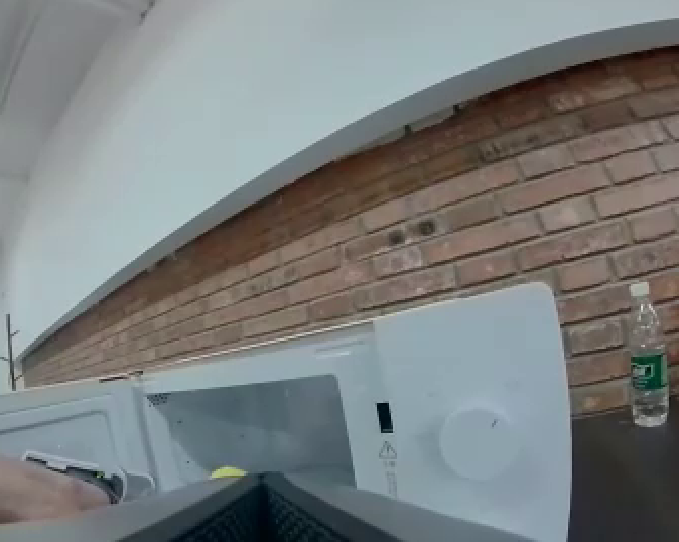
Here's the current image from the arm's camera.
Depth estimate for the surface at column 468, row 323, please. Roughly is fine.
0.16 meters
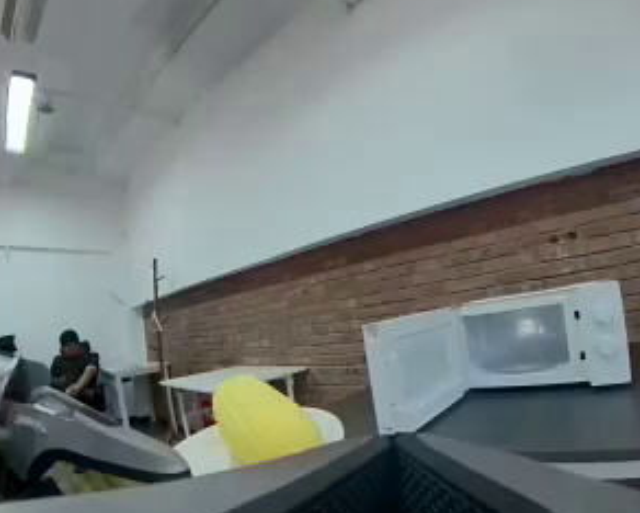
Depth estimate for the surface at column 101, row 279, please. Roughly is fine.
4.06 meters
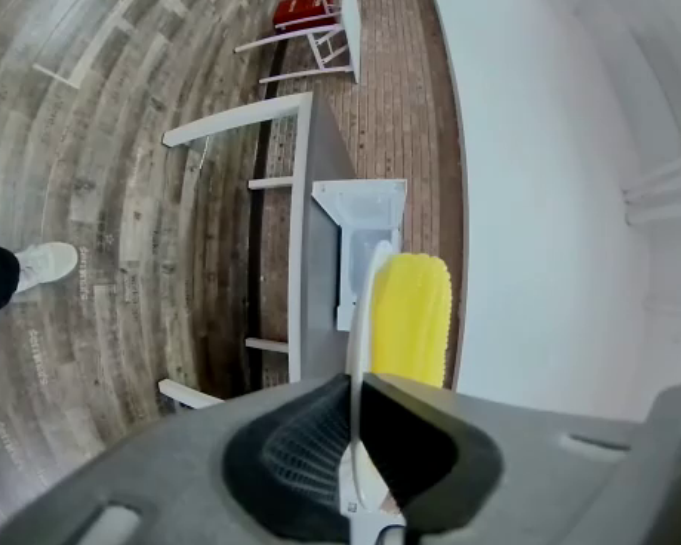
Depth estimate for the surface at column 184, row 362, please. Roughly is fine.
0.98 meters
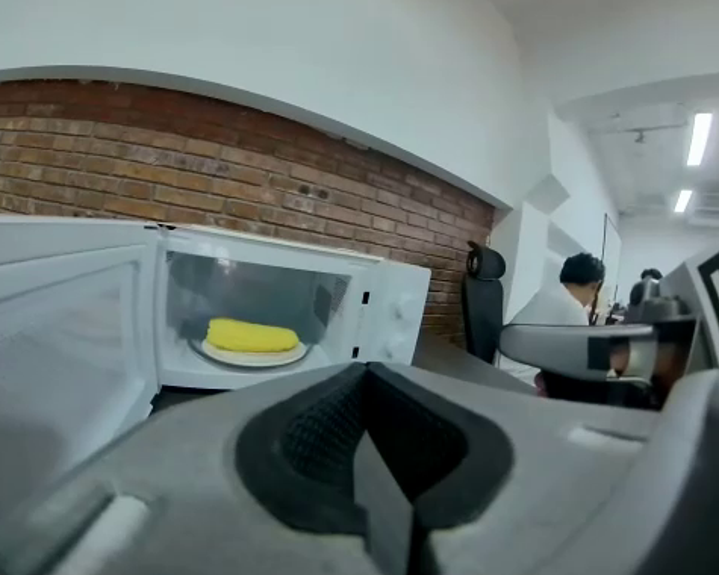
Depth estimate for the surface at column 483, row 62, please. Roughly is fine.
0.82 meters
